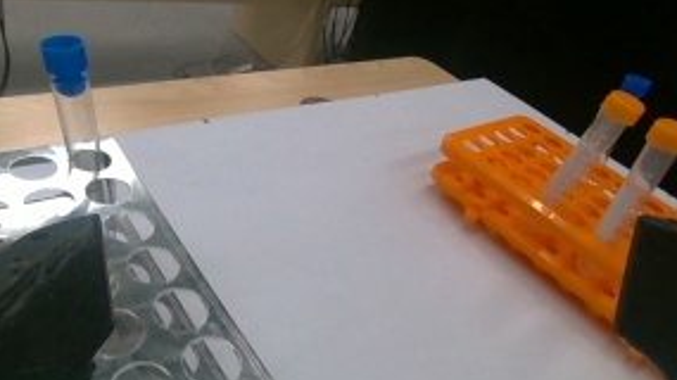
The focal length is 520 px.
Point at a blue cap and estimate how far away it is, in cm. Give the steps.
Position in the image: (62, 48)
Endpoints: (64, 36), (64, 93)
Apparent size = 93 - 36 = 57 px
Actual size: about 2.1 cm
Depth = focal length * actual size / apparent size = 520 * 2.1 / 57 = 19.2 cm
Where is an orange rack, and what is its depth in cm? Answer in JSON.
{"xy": [507, 155], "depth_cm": 39.7}
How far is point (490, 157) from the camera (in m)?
0.385
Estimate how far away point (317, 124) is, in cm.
45.6
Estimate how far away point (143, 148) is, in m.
0.369
